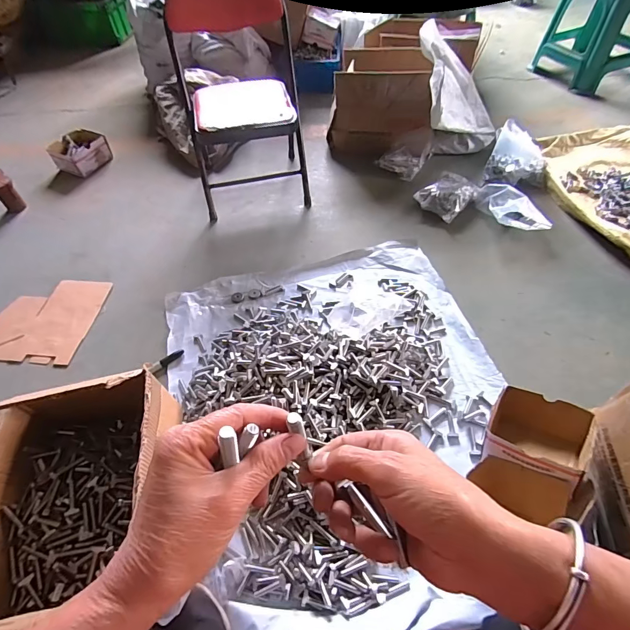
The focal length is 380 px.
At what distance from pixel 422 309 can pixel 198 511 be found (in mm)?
806

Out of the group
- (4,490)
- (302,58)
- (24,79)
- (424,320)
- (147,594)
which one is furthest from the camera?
(24,79)

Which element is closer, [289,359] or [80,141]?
[289,359]

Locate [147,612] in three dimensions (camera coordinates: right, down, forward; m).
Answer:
(-0.082, 0.146, 0.185)

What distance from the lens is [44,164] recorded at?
1449 millimetres

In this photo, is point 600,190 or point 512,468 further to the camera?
point 600,190

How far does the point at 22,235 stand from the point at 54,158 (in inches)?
15.26

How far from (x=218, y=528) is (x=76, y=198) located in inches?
59.53

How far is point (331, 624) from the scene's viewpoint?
55.2cm

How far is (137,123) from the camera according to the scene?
63.78 inches

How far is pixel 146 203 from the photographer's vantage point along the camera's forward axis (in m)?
1.30

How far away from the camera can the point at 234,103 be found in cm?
109.6

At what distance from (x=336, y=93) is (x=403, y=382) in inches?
41.41

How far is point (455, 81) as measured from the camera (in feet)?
3.93

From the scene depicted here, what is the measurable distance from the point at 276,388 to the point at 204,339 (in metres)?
0.27

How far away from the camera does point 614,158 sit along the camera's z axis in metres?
1.28

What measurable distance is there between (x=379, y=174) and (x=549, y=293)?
68.8cm

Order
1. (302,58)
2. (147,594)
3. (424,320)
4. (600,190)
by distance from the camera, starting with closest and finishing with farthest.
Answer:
(147,594) → (424,320) → (600,190) → (302,58)

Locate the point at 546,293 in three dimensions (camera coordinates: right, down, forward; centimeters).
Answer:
(60.2, -5.5, 98.3)

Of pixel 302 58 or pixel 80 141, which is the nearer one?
pixel 80 141

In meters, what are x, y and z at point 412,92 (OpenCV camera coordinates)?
(0.315, -0.714, 1.214)

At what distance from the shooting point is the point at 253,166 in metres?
1.40

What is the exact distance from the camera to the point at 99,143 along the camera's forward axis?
1402 millimetres
